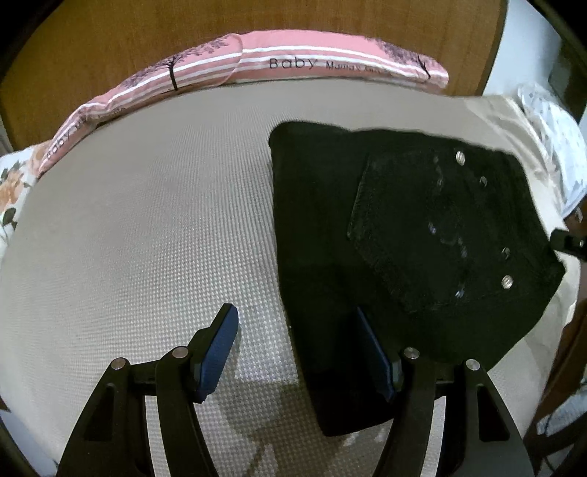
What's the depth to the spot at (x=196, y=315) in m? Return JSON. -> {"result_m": 0.142}
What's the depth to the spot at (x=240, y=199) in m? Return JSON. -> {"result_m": 0.194}
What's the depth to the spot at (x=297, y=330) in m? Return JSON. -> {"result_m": 0.126}
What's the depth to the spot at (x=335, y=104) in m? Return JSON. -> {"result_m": 0.305}
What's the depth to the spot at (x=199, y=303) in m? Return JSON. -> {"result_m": 0.146}
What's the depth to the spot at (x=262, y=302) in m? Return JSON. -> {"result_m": 0.149}
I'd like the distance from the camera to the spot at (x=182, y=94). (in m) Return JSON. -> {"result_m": 0.341}
